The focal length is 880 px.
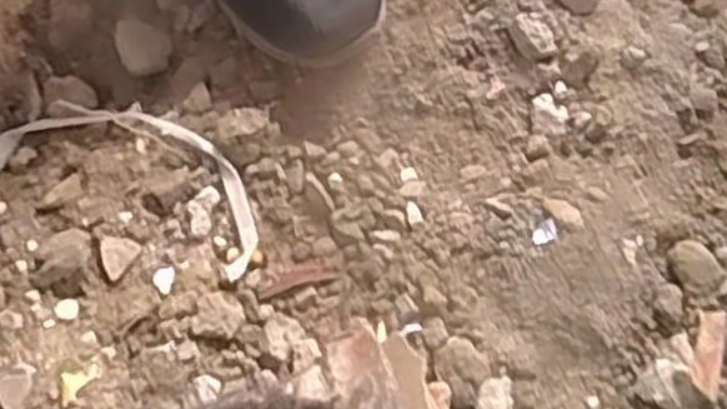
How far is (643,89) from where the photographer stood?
0.56m

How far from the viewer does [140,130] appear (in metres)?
0.59

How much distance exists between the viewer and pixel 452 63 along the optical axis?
0.58 metres

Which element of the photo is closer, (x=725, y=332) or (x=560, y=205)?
(x=725, y=332)

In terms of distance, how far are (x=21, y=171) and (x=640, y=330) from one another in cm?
39.6

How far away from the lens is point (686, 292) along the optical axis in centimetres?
49.4

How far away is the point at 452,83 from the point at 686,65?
0.15 metres

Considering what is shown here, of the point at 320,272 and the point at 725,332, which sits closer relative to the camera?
the point at 725,332

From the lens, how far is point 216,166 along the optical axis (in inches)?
22.47

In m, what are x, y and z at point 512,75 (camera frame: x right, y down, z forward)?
(0.101, -0.086, 0.578)

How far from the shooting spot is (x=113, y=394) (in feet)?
1.69

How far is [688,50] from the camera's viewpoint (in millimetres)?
558

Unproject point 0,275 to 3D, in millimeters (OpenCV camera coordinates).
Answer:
(-207, 40, 549)

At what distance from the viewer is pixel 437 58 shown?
58.6 centimetres

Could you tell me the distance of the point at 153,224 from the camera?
558mm

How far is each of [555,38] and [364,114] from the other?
13.8 centimetres

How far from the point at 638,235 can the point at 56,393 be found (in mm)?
341

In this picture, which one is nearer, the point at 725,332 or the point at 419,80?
the point at 725,332

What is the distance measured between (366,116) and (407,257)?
102 mm

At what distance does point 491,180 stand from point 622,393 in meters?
0.15

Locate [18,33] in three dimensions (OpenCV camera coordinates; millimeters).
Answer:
(-234, -119, 642)
